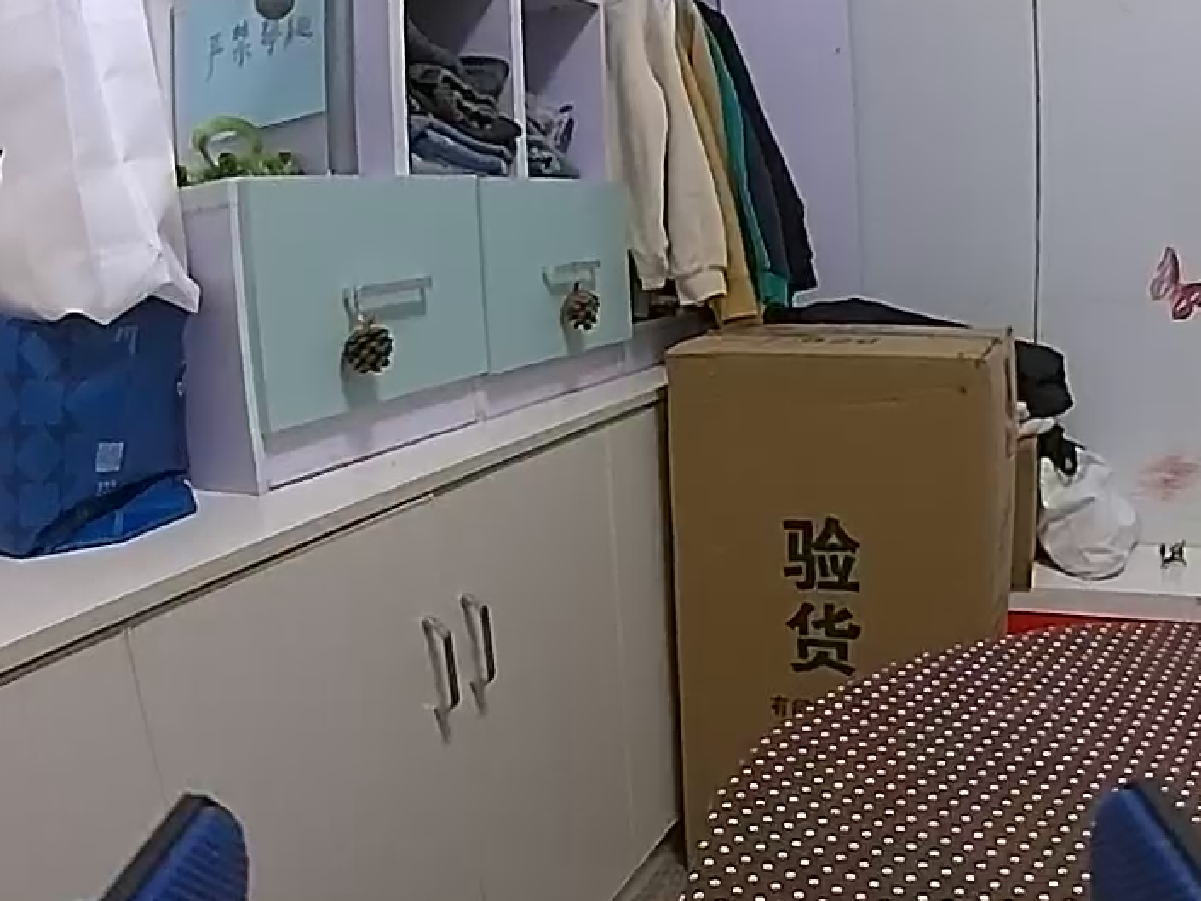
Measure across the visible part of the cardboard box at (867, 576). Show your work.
Real size: about 46.5 cm
Opposite edges: (675, 584), (1010, 571)
Size in pixels = sqrt((1010 - 675)^2 + (584 - 571)^2) = 335 px
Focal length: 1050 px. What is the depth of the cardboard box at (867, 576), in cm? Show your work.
Depth = focal length * real size / size in pixels = 1050 * 46.5 / 335 = 145.7 cm
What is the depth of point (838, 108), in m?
1.855
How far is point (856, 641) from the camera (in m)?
1.405
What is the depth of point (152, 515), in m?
0.845
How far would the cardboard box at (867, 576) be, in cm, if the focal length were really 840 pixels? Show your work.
Depth = focal length * real size / size in pixels = 840 * 46.5 / 335 = 116.6 cm
